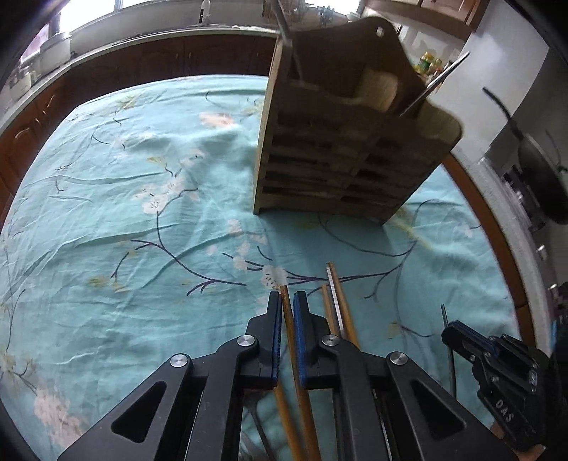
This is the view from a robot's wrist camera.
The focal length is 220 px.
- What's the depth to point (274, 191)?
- Point (274, 191) sits 7.1 inches from the camera.
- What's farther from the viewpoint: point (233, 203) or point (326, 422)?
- From the camera's viewpoint, the farther of point (233, 203) and point (326, 422) is point (233, 203).
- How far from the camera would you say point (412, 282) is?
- Along the camera's viewing axis, point (412, 282) is 8.0 inches out.
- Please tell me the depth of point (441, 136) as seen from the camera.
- Point (441, 136) appears at a camera distance of 5.4 inches.
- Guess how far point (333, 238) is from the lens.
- In this image, the depth of point (333, 238) is roughly 8.0 inches.
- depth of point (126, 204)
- As far as I can tell, point (126, 204) is 6.7 inches from the camera.
